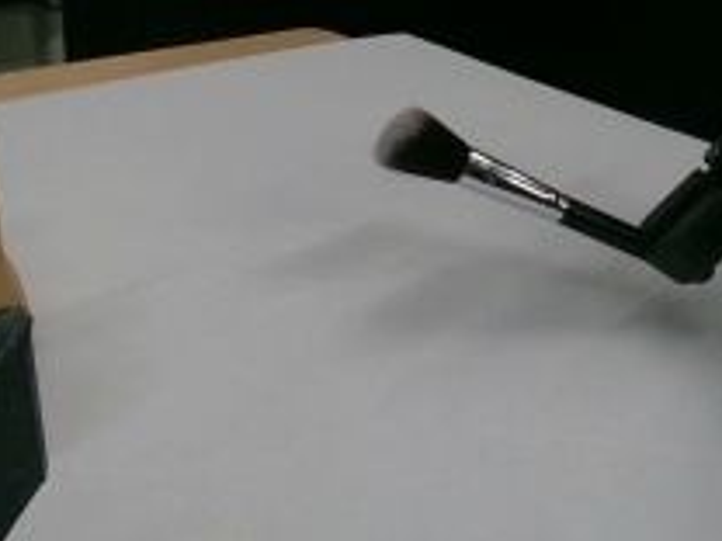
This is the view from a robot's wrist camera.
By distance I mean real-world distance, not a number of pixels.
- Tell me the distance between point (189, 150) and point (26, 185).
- 0.091 meters
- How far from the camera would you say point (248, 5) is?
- 1.512 meters
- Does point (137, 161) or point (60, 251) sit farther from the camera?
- Point (137, 161)
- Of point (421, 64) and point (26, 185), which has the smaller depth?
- Point (26, 185)
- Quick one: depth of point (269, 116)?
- 0.468 meters
